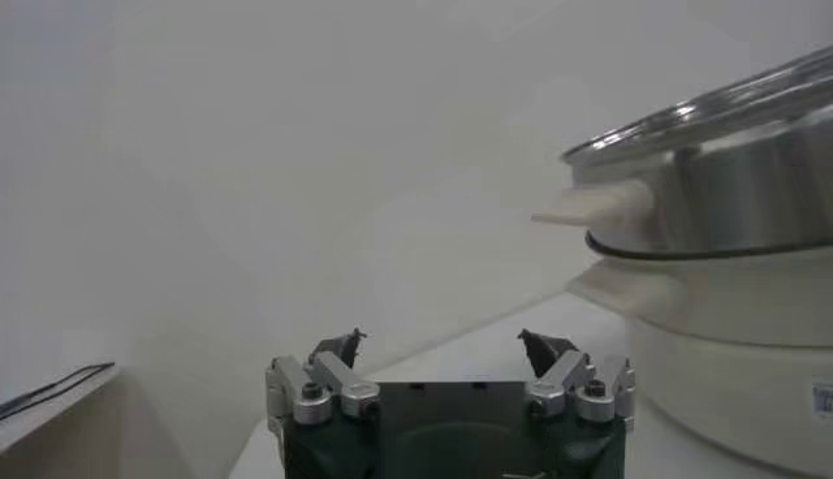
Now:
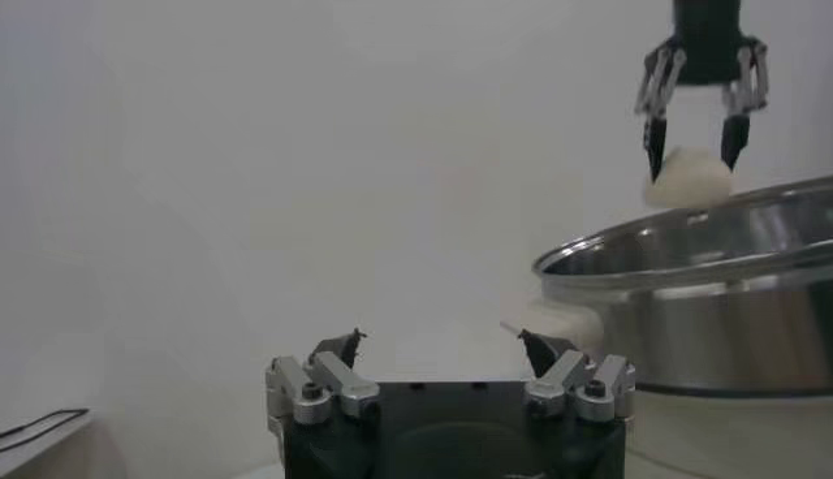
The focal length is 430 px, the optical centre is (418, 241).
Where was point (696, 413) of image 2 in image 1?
[762, 274]
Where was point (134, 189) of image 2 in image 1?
[126, 136]
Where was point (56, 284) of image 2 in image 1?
[62, 242]
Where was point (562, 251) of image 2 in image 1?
[594, 145]
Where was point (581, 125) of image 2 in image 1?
[593, 25]
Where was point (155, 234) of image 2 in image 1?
[154, 182]
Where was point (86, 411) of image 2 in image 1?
[113, 365]
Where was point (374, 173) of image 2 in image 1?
[375, 98]
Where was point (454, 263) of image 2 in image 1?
[467, 187]
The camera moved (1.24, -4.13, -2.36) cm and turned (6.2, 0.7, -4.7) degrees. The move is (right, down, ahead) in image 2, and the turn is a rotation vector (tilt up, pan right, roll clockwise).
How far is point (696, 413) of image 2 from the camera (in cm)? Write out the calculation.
Same point in image 1: (762, 274)
Lens distortion: small
With the camera's turn undone = (762, 274) rotated by (-6.2, -0.7, 4.7) degrees = (754, 349)
Disparity in y = 349 − 413 = -64 px
Pixels from centre = 349 − 241 = 108 px
Depth = (focal length × move down − pixels from centre × move ahead) / disparity = (430 × (-4.13) − 108 × (-2.36)) / (-64) = (-1775.9 − (-254.88)) / (-64) = -1521.02 / (-64) = 23.8 cm
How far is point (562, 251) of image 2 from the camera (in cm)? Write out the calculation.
Same point in image 1: (594, 145)
Lens distortion: small
With the camera's turn undone = (594, 145) rotated by (-6.2, -0.7, 4.7) degrees = (590, 207)
Disparity in y = 207 − 251 = -44 px
Pixels from centre = 207 − 241 = -34 px
Depth = (focal length × move down − pixels from centre × move ahead) / disparity = (430 × (-4.13) − (-34) × (-2.36)) / (-44) = (-1775.9 − 80.24) / (-44) = -1856.14 / (-44) = 42.2 cm
